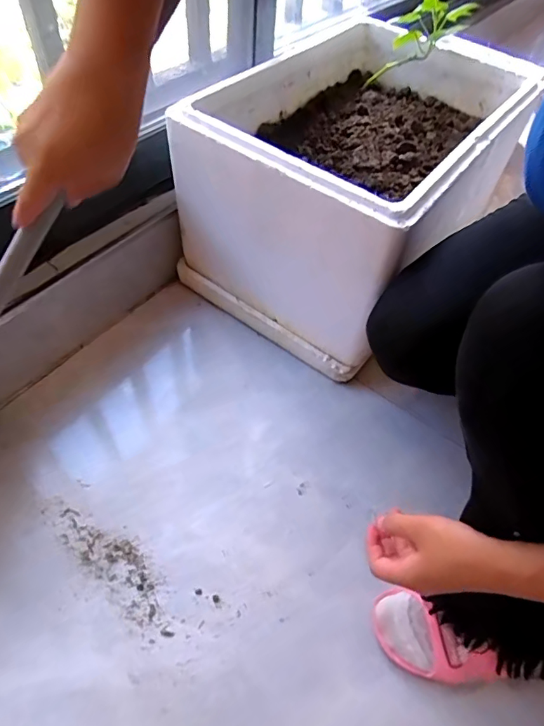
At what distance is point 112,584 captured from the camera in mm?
530

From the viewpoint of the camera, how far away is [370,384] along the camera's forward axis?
69.3 cm

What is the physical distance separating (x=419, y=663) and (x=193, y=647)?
0.230 m

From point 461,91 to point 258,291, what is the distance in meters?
0.500

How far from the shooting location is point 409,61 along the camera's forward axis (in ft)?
2.442

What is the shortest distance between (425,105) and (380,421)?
0.545 metres

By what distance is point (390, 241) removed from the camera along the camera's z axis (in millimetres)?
477

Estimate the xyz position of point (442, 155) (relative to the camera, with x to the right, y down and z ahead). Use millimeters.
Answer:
(259, -315, 682)

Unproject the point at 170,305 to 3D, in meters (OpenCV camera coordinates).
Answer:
(-0.166, -0.095, 0.768)

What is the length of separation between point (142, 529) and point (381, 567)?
0.291 metres

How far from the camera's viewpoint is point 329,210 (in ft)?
1.667

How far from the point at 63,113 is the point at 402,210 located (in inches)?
12.68

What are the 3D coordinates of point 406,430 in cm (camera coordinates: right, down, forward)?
(19.0, 9.5, 65.7)

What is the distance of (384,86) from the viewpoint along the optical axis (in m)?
0.812

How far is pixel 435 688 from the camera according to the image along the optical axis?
1.620ft

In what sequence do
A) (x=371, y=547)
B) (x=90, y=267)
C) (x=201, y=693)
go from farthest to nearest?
(x=90, y=267) > (x=201, y=693) > (x=371, y=547)

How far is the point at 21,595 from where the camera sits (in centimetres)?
51.9

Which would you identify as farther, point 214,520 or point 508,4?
point 508,4

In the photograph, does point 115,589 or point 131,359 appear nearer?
point 115,589

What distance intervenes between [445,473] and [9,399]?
0.595 m

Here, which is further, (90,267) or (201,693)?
(90,267)

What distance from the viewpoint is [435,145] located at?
70.0 centimetres

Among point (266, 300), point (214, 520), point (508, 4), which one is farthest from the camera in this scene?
point (508, 4)
